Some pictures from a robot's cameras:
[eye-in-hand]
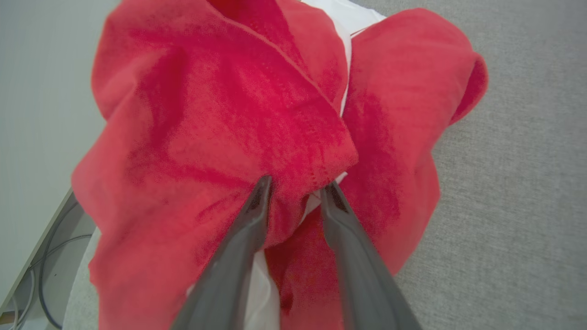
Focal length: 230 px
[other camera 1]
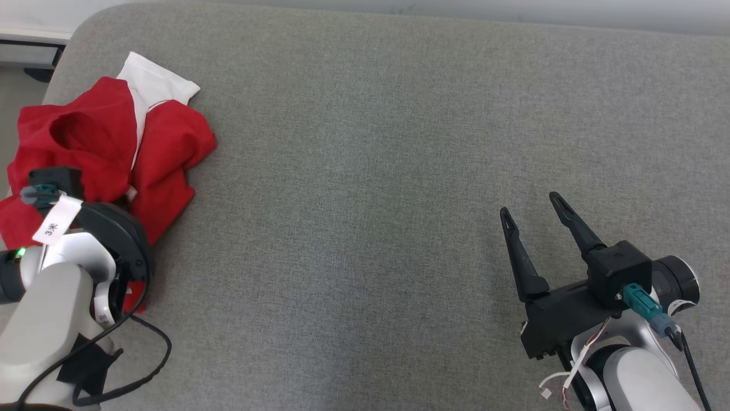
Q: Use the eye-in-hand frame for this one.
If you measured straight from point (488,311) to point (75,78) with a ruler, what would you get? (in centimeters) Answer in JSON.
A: {"answer_cm": 66}
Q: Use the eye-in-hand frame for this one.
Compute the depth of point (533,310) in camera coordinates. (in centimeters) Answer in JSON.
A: {"answer_cm": 9}
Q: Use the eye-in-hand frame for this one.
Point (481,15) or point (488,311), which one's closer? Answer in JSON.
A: {"answer": "point (488,311)"}
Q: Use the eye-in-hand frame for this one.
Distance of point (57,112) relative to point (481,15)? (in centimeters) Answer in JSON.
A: {"answer_cm": 63}
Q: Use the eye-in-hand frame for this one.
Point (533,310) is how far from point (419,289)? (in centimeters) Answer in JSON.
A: {"answer_cm": 5}
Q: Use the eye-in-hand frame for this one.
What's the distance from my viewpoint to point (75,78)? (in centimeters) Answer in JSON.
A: {"answer_cm": 43}
